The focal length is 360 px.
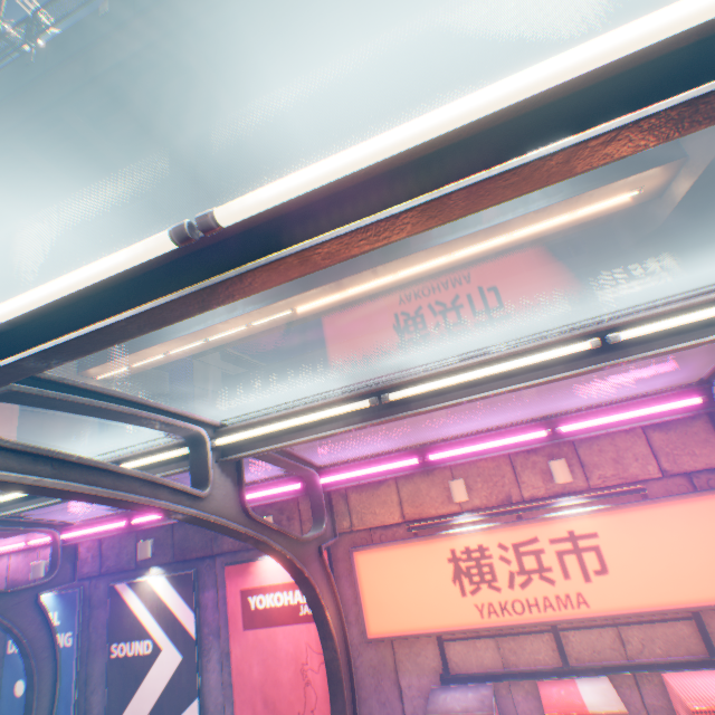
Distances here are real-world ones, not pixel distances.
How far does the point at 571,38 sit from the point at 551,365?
9466 mm

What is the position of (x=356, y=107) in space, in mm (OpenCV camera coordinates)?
(-16, -6979, 9992)

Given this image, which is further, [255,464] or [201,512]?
[255,464]

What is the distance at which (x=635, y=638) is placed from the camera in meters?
6.02

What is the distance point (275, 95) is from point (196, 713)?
1476 centimetres

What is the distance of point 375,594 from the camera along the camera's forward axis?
7.15m

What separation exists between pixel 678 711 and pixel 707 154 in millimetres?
14551

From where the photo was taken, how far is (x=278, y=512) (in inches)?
333

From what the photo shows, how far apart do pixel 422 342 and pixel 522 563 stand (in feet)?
79.0

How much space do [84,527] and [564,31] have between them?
55.5ft

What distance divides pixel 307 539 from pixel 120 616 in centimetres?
672

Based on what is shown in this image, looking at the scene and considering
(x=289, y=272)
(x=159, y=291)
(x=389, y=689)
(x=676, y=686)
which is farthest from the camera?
(x=389, y=689)

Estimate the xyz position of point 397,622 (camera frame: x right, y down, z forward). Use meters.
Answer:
(0.77, 5.13, 6.91)

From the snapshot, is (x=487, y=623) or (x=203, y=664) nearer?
(x=487, y=623)

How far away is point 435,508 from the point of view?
7.45 m

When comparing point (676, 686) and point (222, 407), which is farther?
point (222, 407)

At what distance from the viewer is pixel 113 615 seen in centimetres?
901

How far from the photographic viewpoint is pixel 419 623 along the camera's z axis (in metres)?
6.79

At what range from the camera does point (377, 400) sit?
13.3 ft

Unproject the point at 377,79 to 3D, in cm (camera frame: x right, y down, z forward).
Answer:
(52, -733, 945)

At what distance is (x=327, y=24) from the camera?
8102mm

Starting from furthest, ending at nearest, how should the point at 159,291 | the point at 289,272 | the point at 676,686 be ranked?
the point at 676,686 → the point at 159,291 → the point at 289,272

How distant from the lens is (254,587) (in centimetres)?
809
